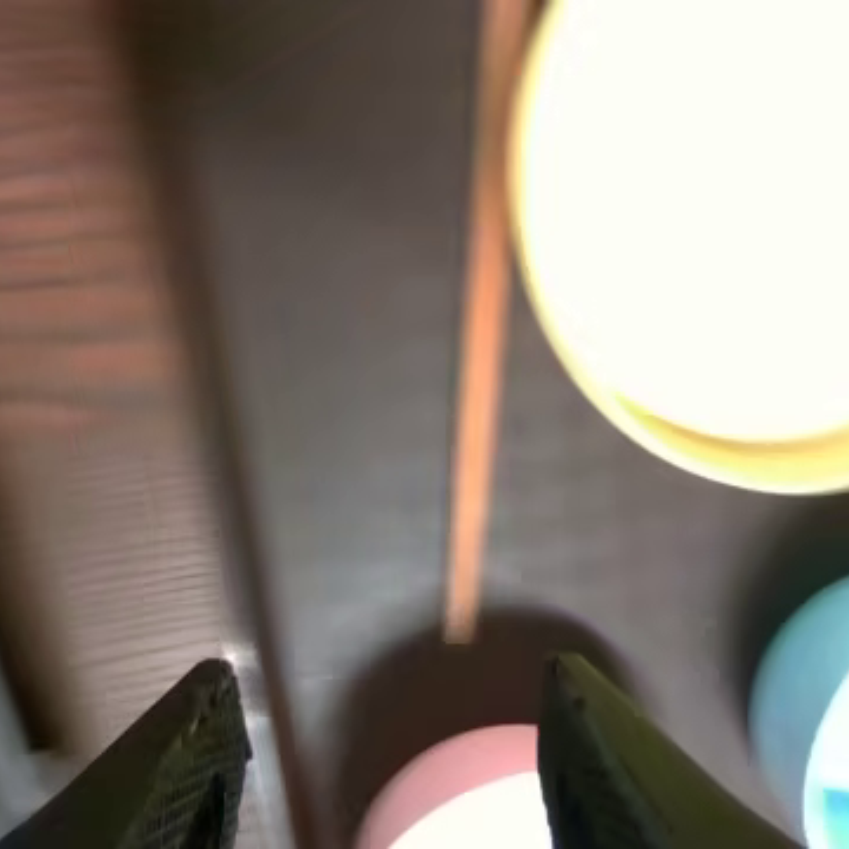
State whether the chopstick at (477, 354) appears left or right of the gripper. Answer: Hmm, right.
lateral offset of the white bowl at (477, 810) from the gripper fingers? Use inches. Roughly is fine. Answer: Maybe 1 in to the right.
How far forward along the gripper's axis does the chopstick at (477, 354) sit relative to the gripper's fingertips? Use inches. Roughly is fine. Answer: 6 in ahead.
Compute the up-down displacement of the white bowl at (477, 810) from the gripper's pointing axis in the gripper's frame. Use inches. Roughly is fine. Answer: Offset is 5 in down.
